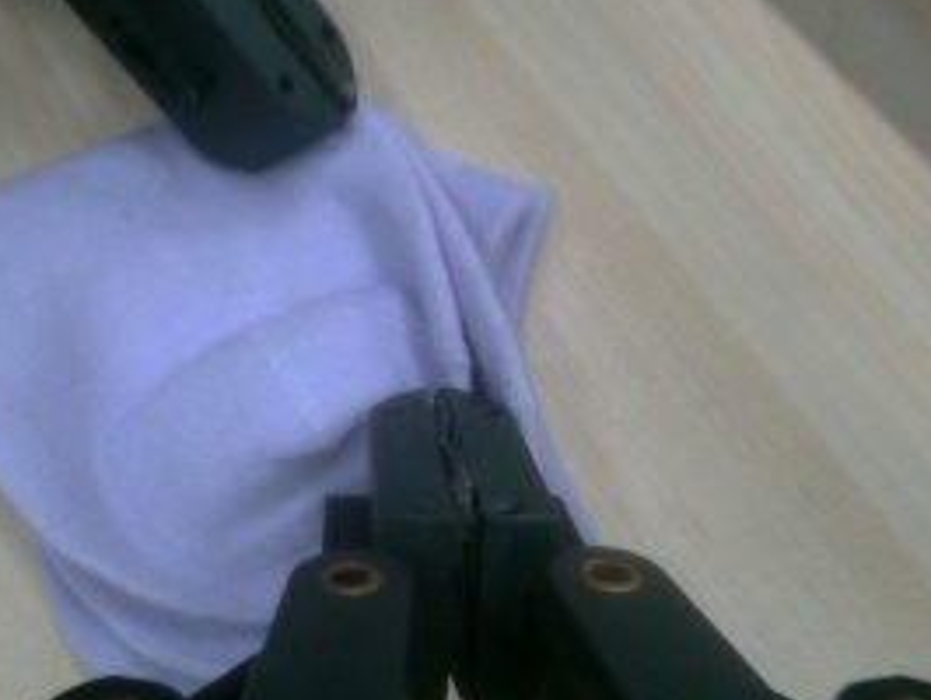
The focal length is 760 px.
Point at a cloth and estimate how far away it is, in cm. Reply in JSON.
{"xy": [169, 309], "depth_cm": 10.6}
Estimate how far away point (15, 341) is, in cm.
10.5
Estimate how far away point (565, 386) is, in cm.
12.9
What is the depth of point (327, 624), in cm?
6.3
